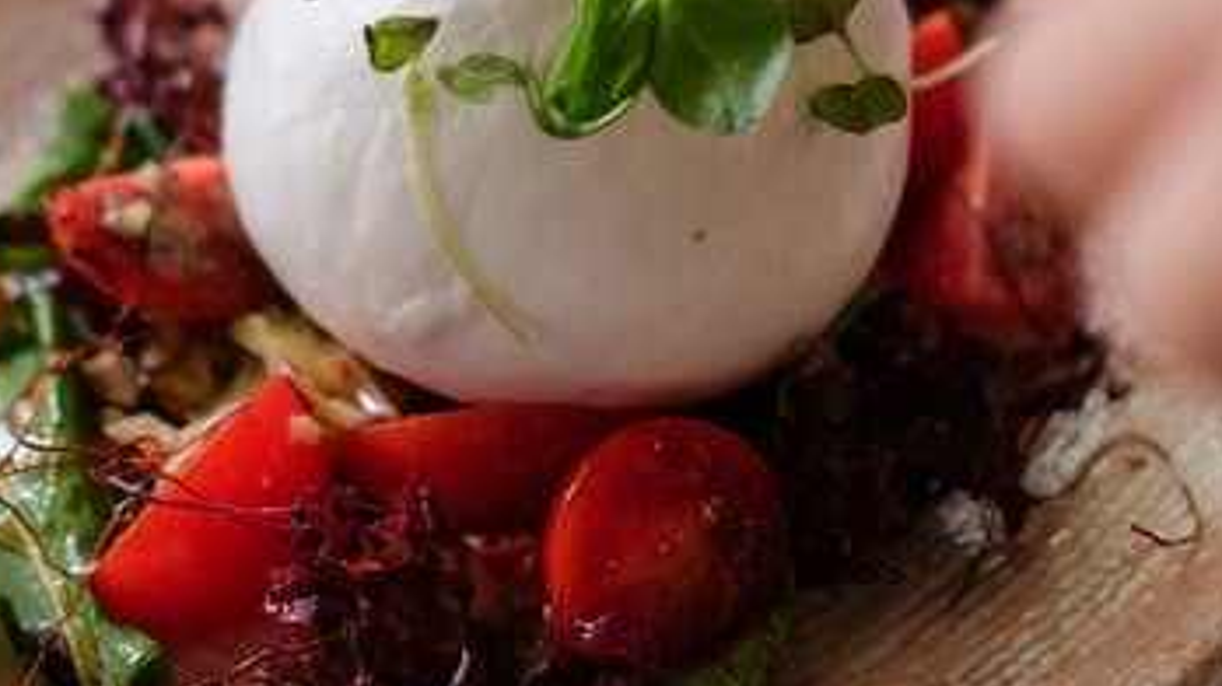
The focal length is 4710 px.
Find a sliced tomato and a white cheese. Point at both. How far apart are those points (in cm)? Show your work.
Sliced tomato: at (477, 460), depth: about 58.1 cm
White cheese: at (523, 197), depth: about 56.6 cm
Offset in the image plane: about 3.4 cm
Depth offset = 58.1 - 56.6 = 1.5 cm
Total distance = sqrt(offset in the image plane^2 + depth offset^2) = sqrt(3.4^2 + 1.5^2) = 3.7 cm
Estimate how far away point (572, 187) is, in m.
0.565
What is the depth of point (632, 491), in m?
0.563
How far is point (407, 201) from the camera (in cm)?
57.2
